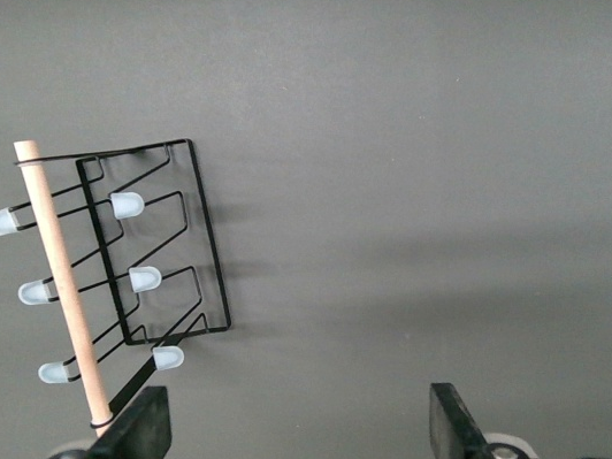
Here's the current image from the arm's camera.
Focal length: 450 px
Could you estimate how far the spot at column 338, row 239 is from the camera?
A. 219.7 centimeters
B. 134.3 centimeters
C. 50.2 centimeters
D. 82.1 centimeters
C
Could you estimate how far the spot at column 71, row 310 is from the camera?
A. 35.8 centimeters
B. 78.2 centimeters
A
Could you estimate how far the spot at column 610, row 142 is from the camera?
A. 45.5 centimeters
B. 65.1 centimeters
A
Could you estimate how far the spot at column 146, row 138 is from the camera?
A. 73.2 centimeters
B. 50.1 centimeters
B
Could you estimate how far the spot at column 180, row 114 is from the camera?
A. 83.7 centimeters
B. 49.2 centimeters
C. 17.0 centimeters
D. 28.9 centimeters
B
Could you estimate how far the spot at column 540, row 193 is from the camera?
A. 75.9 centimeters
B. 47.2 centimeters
B
